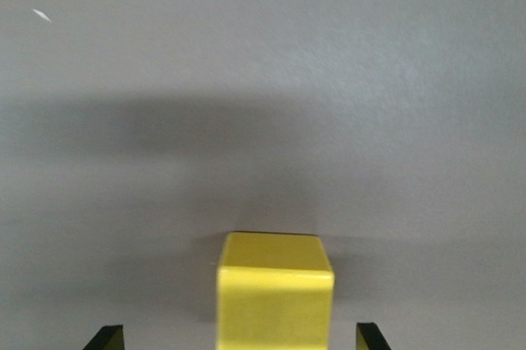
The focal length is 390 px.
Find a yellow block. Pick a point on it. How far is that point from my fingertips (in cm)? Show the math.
Where the fingertips would meet: pixel (240, 331), depth ≈ 16.4 cm
Yellow block: pixel (275, 301), depth ≈ 16.9 cm
Forward = object depth − fingertip depth = 16.9 − 16.4 = 0.5 cm
Right of the fingertips ≈ 1.5 cm
Down from the fingertips ≈ -1.1 cm
Distance = √(forward² + right² + down²) = √(0.5² + 1.5² + (-1.1)²) = 1.9 cm
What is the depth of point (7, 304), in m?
0.22
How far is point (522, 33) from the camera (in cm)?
19.0
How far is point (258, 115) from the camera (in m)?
0.20
